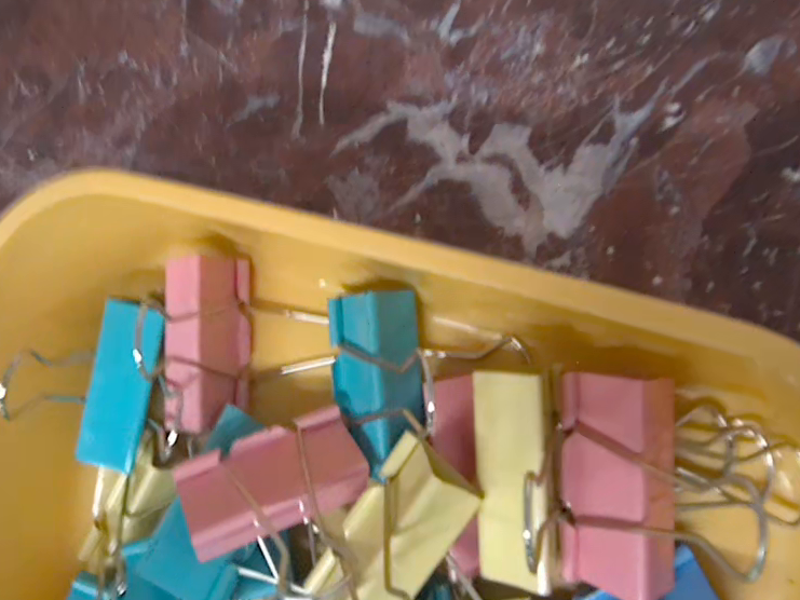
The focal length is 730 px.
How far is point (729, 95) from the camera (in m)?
0.201
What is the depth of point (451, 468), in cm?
18.6
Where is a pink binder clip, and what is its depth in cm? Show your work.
Pixel: (207, 350)
Endpoints: (166, 343), (252, 345)
Apparent span = sqrt((252 - 166)^2 + (345 - 343)^2) = 86 px
Actual span: about 2.7 cm
Distance = focal length * actual span / apparent span = 730 * 2.7 / 86 = 22.9 cm
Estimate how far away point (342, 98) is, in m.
0.242
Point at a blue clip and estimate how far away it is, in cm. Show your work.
Pixel: (373, 323)
Endpoints: (333, 382), (422, 375)
Apparent span = sqrt((422 - 333)^2 + (382 - 375)^2) = 89 px
Actual span: about 2.8 cm
Distance = focal length * actual span / apparent span = 730 * 2.8 / 89 = 23.0 cm
